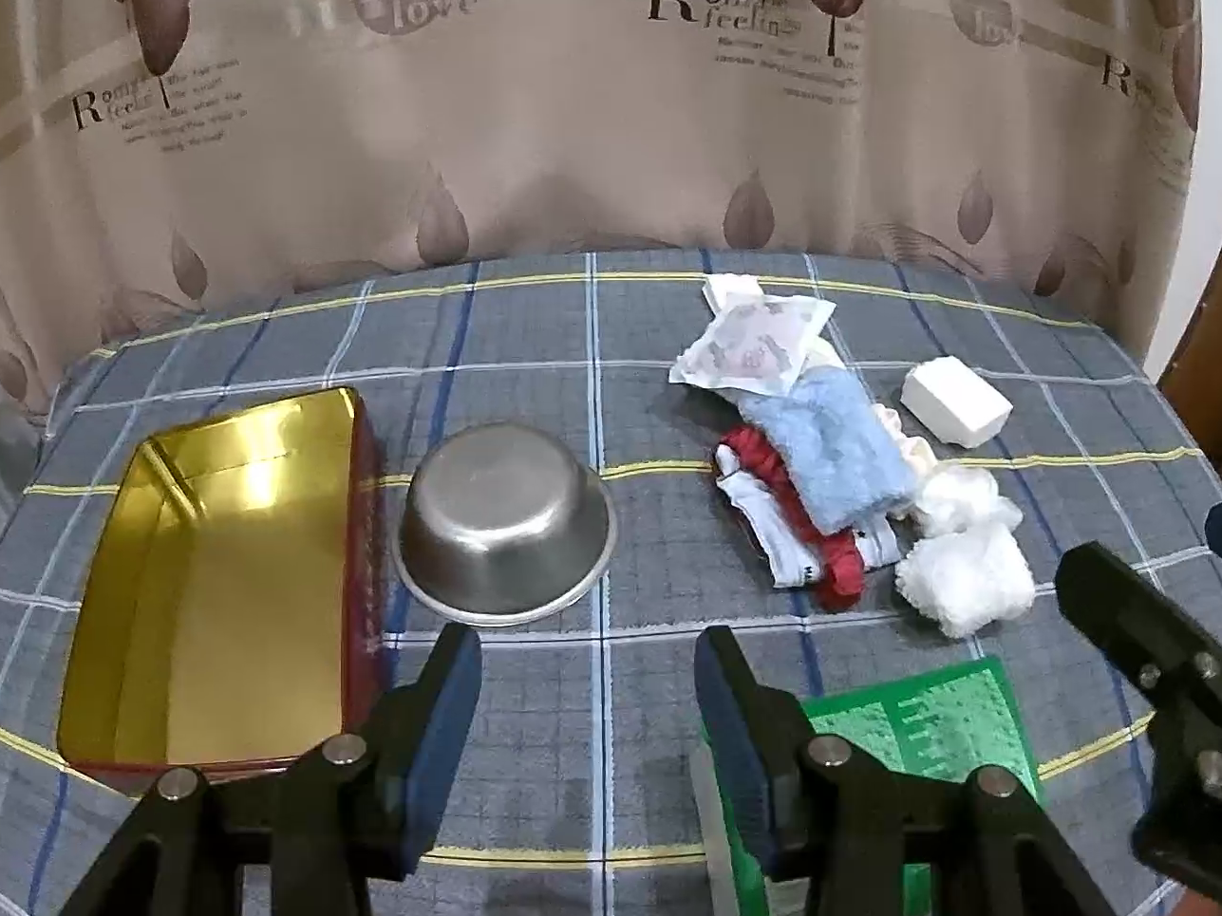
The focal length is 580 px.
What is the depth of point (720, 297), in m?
0.46
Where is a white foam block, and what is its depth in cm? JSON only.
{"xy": [946, 393], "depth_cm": 36.1}
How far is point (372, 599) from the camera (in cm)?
27.6
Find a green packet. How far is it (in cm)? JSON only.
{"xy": [946, 722], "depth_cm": 17.6}
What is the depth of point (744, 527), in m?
0.32
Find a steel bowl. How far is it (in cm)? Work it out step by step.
Position in the image: (508, 526)
Edges: (406, 498), (609, 558)
Span in the image = √((609 - 406)² + (558 - 498)²) = 212 px
Actual span ≈ 11.2 cm
Depth = focal length × actual span / span in the image = 580 × 11.2 / 212 = 30.6 cm
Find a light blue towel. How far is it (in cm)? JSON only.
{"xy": [845, 465], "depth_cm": 28.0}
